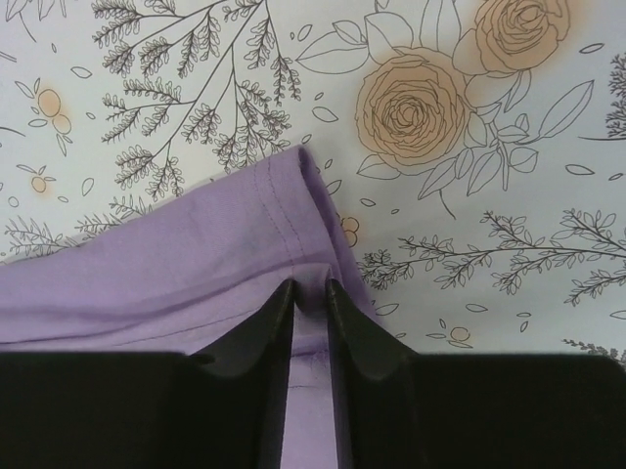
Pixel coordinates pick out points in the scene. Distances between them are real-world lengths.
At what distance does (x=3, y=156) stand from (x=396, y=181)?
19.0 centimetres

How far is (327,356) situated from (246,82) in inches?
4.70

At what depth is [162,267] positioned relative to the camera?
0.18 m

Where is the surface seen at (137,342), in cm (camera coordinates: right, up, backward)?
(-9.2, -5.4, -20.1)

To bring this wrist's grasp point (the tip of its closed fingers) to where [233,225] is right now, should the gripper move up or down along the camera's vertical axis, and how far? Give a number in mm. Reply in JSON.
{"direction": "up", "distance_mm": 25}

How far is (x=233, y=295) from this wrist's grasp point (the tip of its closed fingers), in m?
0.04

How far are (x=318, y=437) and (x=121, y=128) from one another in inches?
6.80

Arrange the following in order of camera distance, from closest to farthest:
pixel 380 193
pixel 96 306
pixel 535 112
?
1. pixel 535 112
2. pixel 380 193
3. pixel 96 306

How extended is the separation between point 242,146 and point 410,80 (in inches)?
2.69

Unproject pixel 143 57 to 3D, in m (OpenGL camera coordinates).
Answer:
(-0.068, 0.072, -0.151)

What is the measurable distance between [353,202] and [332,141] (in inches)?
0.99

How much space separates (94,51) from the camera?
0.15m

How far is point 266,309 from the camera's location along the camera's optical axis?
10.9cm

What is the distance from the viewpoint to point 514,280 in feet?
0.48

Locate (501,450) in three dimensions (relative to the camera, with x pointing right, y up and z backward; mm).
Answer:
(14, -16, -29)

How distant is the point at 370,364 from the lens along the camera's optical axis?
7.1 centimetres

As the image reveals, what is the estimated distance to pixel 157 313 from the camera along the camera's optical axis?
189 mm

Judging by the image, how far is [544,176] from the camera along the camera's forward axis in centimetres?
13.1

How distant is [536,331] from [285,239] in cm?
10.7

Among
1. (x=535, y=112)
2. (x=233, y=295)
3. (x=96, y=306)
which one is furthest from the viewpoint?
(x=96, y=306)

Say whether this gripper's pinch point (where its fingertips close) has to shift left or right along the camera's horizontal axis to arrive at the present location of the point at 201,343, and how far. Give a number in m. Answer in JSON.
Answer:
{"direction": "left", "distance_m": 0.054}

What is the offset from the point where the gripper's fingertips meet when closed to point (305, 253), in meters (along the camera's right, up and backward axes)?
(-0.002, 0.013, -0.007)

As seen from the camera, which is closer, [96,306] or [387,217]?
[387,217]

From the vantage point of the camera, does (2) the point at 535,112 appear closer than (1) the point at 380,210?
Yes

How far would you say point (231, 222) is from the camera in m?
0.16

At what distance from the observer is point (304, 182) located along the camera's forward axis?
14.9 cm

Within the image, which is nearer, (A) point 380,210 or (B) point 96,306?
(A) point 380,210
